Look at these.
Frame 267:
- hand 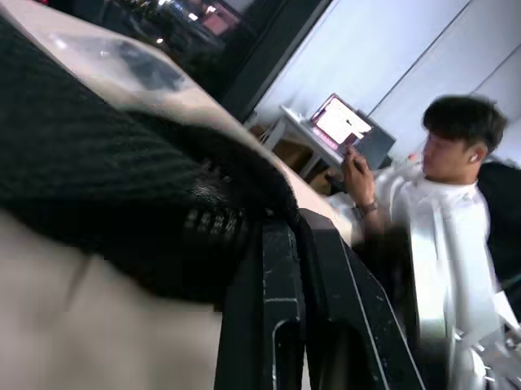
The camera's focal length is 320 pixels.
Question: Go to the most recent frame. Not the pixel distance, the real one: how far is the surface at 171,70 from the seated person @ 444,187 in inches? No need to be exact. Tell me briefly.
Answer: About 32 inches, straight-line.

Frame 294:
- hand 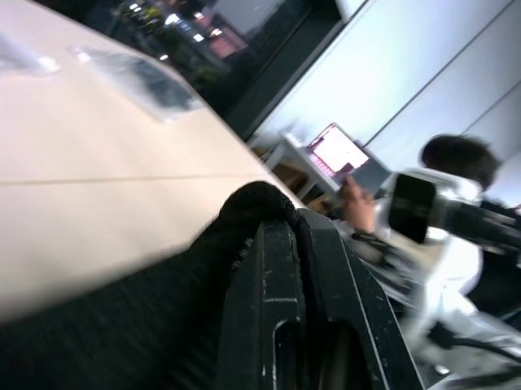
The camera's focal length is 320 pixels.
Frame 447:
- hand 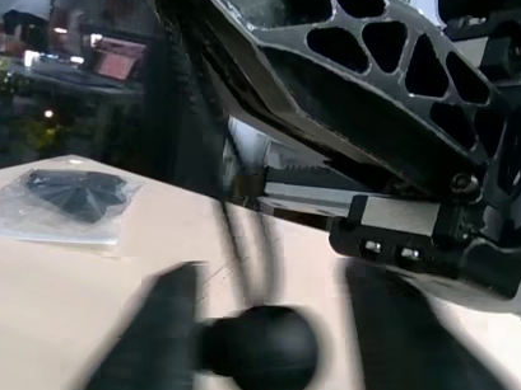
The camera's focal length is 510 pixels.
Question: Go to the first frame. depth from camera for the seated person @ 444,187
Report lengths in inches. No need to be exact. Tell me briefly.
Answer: The seated person @ 444,187 sits about 37 inches away.

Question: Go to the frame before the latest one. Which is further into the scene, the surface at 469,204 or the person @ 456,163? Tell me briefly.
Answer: That would be the person @ 456,163.

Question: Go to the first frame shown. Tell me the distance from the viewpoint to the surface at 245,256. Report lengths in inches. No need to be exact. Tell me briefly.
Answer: The camera is 3 inches from the surface at 245,256.

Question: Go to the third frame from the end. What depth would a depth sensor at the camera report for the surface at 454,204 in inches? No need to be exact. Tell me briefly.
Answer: Somewhere near 34 inches.

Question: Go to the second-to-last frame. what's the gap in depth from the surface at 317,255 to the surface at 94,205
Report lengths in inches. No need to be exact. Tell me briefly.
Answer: by 8 inches

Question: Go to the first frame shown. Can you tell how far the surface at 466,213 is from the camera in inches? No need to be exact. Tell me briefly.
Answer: Looks like 33 inches.

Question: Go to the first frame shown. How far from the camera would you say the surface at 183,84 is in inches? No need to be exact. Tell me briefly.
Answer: I'd estimate 28 inches.

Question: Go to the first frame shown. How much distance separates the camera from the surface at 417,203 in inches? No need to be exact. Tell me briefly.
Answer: It's about 37 inches away.

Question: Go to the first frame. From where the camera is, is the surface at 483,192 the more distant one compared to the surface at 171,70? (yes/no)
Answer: Yes.

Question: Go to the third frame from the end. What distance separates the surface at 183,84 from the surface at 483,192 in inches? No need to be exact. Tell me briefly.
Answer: It's about 36 inches.

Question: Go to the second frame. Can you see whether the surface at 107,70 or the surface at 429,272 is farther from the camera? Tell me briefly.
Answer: Probably the surface at 107,70.

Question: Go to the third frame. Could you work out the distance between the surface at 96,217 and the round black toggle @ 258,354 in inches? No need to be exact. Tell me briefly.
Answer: Around 21 inches, point to point.

